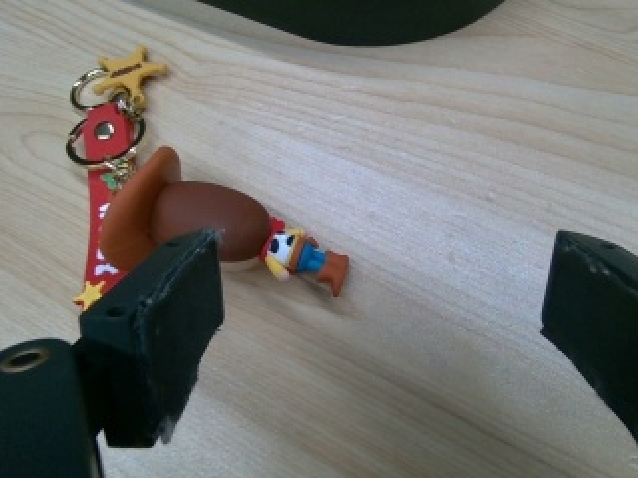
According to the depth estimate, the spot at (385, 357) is 12.9 centimeters from the camera.
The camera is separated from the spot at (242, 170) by 16.2 centimeters.
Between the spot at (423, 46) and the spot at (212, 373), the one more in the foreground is the spot at (212, 373).
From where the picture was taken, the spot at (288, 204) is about 15.4 centimeters away.
